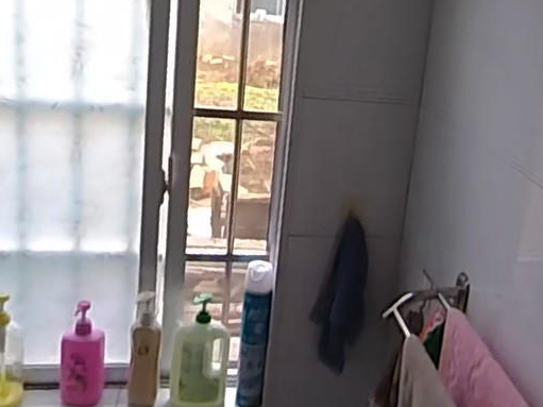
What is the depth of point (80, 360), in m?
1.451
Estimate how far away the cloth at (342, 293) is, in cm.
141.1
